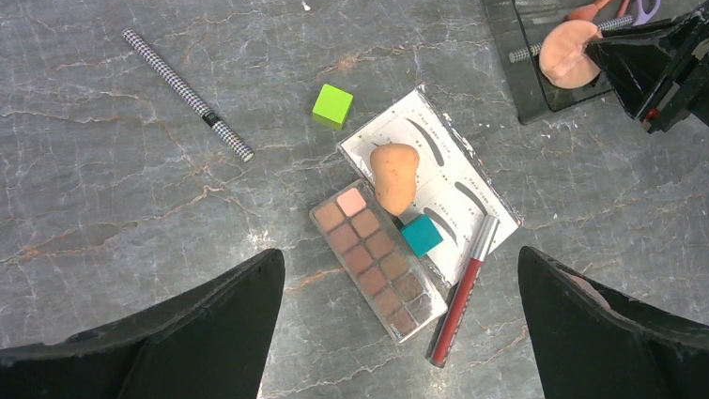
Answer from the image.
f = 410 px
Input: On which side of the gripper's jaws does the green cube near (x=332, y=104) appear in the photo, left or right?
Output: left
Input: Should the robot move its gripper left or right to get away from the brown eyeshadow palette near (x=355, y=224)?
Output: right
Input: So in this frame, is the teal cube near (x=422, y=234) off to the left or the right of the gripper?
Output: right
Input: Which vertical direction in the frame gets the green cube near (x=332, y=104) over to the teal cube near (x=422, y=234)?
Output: down
